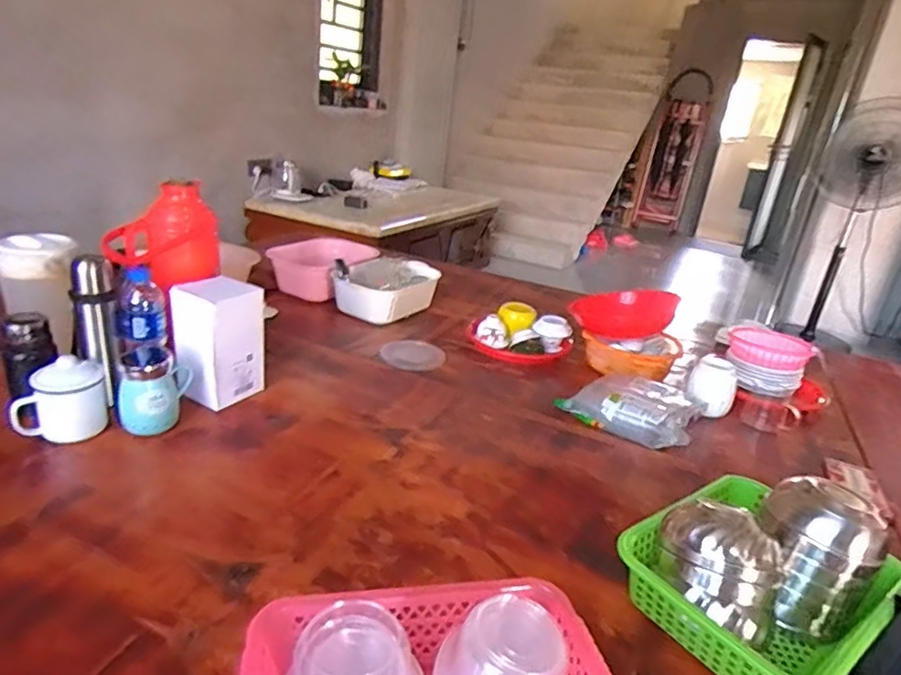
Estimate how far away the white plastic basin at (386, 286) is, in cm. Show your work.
Edge pixels: (334, 300), (441, 275)
True size ≈ 30.0 cm
Size in pixels = √((441 − 334)² + (300 − 275)²) = 110 px
Focal length ≈ 570 px
Depth = focal length × true size ÷ size in pixels = 570 × 30.0 ÷ 110 = 155.5 cm
